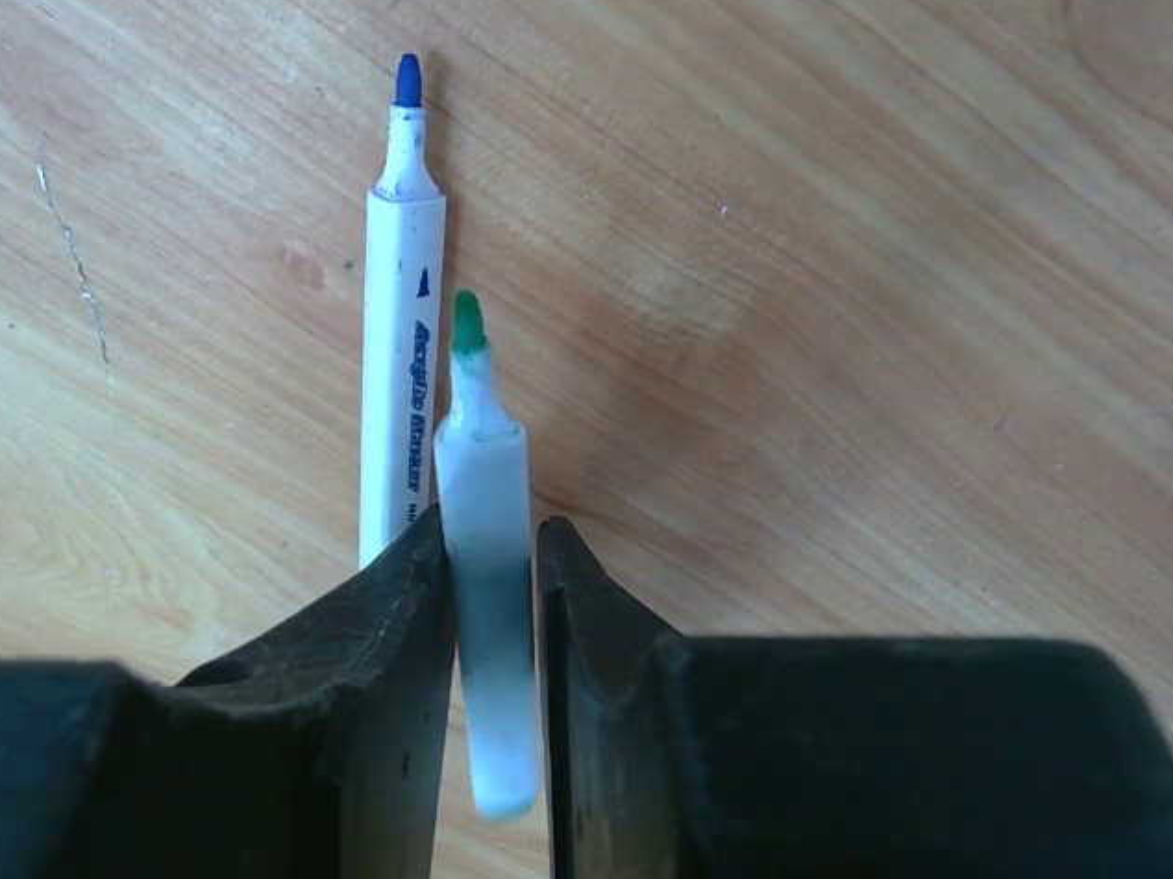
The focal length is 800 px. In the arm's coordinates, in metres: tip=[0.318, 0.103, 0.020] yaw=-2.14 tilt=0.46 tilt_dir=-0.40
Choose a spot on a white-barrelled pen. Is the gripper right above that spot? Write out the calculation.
White-barrelled pen: pixel (406, 204)
Going straight down, the gripper lands at: (495, 526)
Error right in the picture ≈ -0.012 m
Error up in the picture ≈ 0.059 m
Picture right, in the arm's axes = (cos(yaw), sin(yaw)) = (cos(-2.14), sin(-2.14)) = (-0.539, -0.842)
Picture up, in the arm's axes = (-sin(yaw), cos(yaw)) = (0.842, -0.539)
Move = error right × picture right + error up × picture up = -0.012 × (-0.539, -0.842) + 0.059 × (0.842, -0.539) = (0.056, -0.022) m
Goal = tip + move = (0.318, 0.103) + (0.056, -0.022) = (0.374, 0.081) m
Distance to move = √(0.056² + (-0.022)²) = 0.060 m
Lined up (within 0.02 m)? 0.060 ≥ 0.02, so no
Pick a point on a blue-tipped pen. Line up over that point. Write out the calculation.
Blue-tipped pen: pixel (406, 84)
Going straight down, the gripper lands at: (495, 526)
Error right in the picture ≈ -0.011 m
Error up in the picture ≈ 0.076 m
Picture right, in the arm's axes = (cos(yaw), sin(yaw)) = (cos(-2.14), sin(-2.14)) = (-0.539, -0.842)
Picture up, in the arm's axes = (-sin(yaw), cos(yaw)) = (0.842, -0.539)
Move = error right × picture right + error up × picture up = -0.011 × (-0.539, -0.842) + 0.076 × (0.842, -0.539) = (0.070, -0.032) m
Goal = tip + move = (0.318, 0.103) + (0.070, -0.032) = (0.388, 0.071) m
Distance to move = √(0.070² + (-0.032)²) = 0.077 m
Lined up already (within 0.02 m)? 0.077 ≥ 0.02, so no
